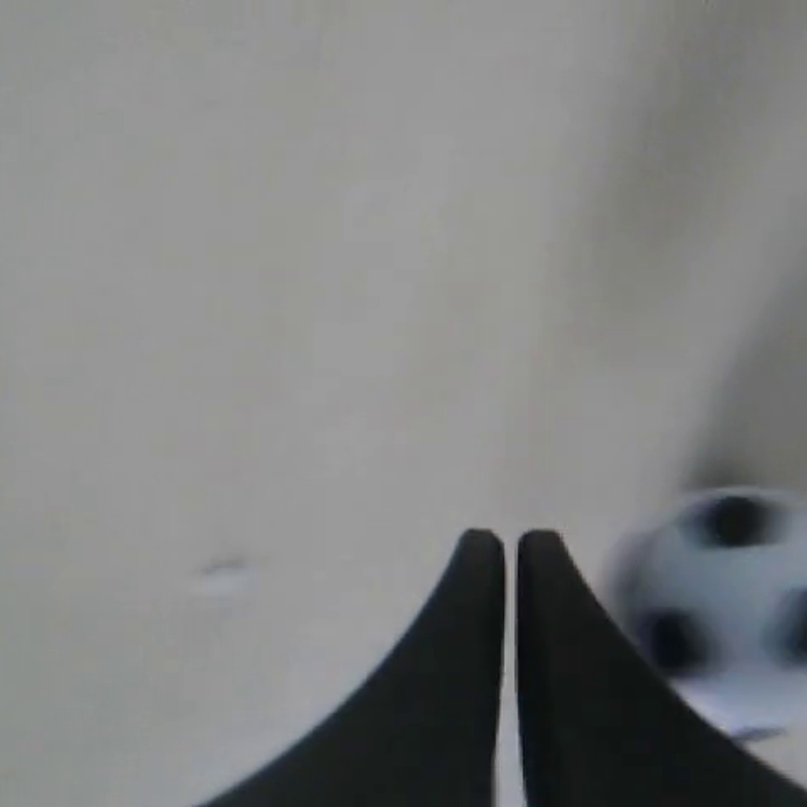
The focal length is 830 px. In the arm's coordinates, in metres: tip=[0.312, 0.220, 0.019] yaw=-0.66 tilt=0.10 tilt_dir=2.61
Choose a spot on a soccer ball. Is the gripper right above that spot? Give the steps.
Soccer ball: at (732, 596)
Spot straight below the gripper: (532, 520)
Error right in the image ≈ 0.027 m
Error up in the image ≈ 0.009 m (measured parallel to the ground, though from here the point appears below the landing spot)
Image right, in the arm's axes = (cos(yaw), sin(yaw)) = (cos(-0.66), sin(-0.66)) = (0.790, -0.613)
Image up, in the arm's axes = (-sin(yaw), cos(yaw)) = (0.613, 0.790)
Move = error right · image right + error up · image up = 0.027 · (0.790, -0.613) + 0.009 · (0.613, 0.790) = (0.027, -0.009) m
Goal = tip + move = (0.312, 0.220) + (0.027, -0.009) = (0.339, 0.211) m
Length of the move = √(0.027² + (-0.009)²) = 0.028 m
Lined up (within 0.02 m)? 0.028 ≥ 0.02, so no
